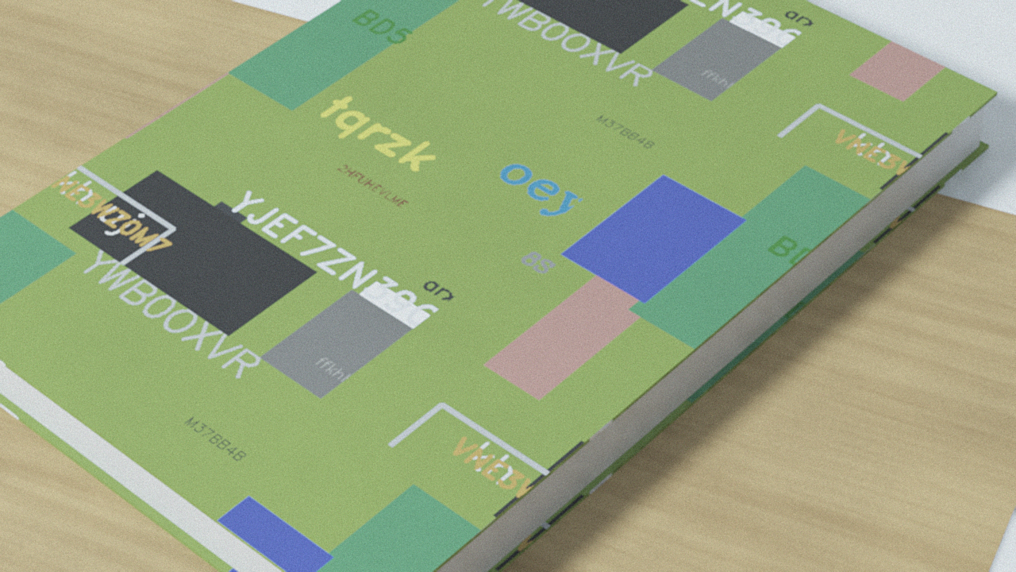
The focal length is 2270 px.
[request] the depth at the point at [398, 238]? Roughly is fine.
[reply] 48 centimetres
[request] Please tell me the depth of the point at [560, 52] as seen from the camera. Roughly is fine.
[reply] 53 centimetres
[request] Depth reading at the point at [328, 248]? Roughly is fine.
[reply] 48 centimetres
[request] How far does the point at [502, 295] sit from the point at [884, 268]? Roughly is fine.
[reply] 9 centimetres
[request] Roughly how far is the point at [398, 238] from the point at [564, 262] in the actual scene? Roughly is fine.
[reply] 4 centimetres
